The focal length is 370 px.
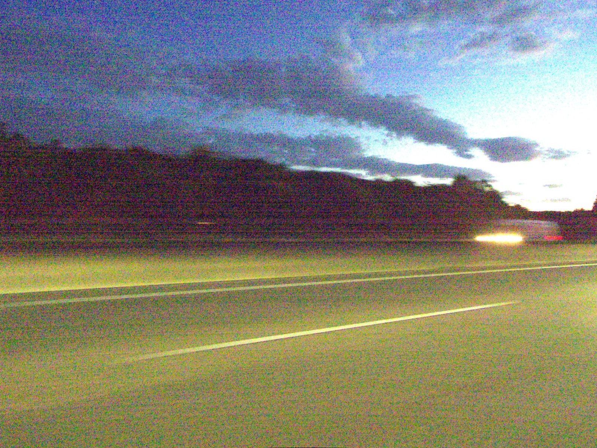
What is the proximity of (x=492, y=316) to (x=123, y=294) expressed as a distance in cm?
696

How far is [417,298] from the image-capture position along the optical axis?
24.8ft

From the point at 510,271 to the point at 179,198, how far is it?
2713 cm

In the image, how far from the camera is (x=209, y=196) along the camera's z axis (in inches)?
1376

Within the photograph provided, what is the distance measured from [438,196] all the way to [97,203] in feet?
141

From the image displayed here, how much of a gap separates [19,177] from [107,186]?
5705 millimetres

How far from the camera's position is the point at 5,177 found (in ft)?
88.1

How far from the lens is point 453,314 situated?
6103mm

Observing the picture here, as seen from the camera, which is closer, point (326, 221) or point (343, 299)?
point (343, 299)

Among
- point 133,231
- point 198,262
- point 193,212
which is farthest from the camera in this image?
point 193,212

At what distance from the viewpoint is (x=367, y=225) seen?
42.9m

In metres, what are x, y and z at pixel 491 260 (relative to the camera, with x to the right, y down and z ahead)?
(7.85, 1.43, 14.69)

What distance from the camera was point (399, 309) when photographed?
649 cm

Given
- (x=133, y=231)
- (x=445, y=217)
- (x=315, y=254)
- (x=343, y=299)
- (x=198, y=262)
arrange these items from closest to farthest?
(x=343, y=299) → (x=198, y=262) → (x=315, y=254) → (x=133, y=231) → (x=445, y=217)

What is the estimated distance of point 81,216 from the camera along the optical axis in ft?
96.3

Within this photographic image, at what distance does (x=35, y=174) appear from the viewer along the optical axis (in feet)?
91.8

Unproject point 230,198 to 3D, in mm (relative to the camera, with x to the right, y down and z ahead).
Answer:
(-6932, -2542, 37894)

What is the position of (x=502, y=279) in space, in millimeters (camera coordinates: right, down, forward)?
(5965, 1564, 10553)

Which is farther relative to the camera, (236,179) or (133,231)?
(236,179)

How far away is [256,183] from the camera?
1457 inches

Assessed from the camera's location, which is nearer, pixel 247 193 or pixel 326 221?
pixel 247 193

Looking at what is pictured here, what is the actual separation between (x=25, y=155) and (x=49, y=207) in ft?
13.1

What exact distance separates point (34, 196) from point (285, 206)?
21015 millimetres
